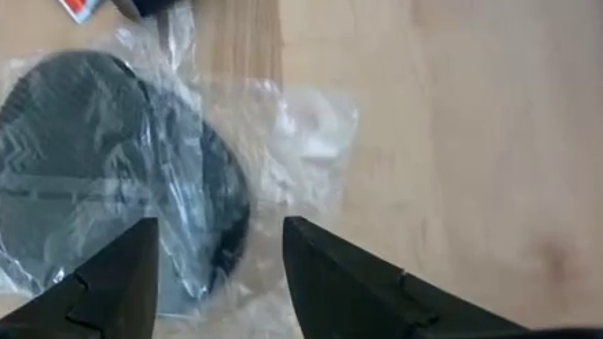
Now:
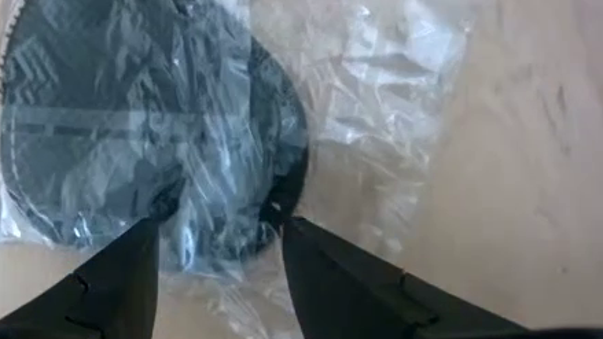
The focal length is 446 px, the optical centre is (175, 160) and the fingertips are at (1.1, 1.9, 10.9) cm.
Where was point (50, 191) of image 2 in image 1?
[32, 247]
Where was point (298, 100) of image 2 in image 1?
[240, 169]
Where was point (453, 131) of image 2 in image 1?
[352, 191]
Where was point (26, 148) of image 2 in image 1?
[12, 210]
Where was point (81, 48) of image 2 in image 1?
[64, 128]
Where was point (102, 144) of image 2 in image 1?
[81, 206]
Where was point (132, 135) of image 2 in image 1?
[107, 198]
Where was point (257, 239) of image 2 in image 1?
[211, 282]
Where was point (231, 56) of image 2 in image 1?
[187, 136]
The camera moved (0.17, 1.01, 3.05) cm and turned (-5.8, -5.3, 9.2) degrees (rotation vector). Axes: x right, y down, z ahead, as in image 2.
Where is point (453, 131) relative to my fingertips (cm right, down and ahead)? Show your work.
Same point in image 1: (352, 191)
Lens distortion: small
Corrected for the turn = (352, 191) rotated by (5.8, 5.3, -9.2) degrees = (401, 113)
Shift in x = 401 − 453 = -52 px
Pixels from centre = 401 − 175 = 226 px
Depth = (focal length × move right − pixels from centre × move ahead) ÷ shift = (446 × 0.17 − 226 × 3.05) ÷ (-52) = (75.82 − 689.3) ÷ (-52) = -613.48 ÷ (-52) = 11.8 cm
Right of the camera = (x − centre x) × depth ÷ focal length = (453 − 175) × 11.8 ÷ 446 = 7.4 cm
Down from the camera = (y − centre y) × depth ÷ focal length = (131 − 160) × 11.8 ÷ 446 = -0.8 cm
Offset = (right, down, depth) − fingertips = (7.4, -0.8, 11.8) − (1.1, 1.9, 10.9) = (6.3, -2.7, 0.9) cm
Between the fingers? no
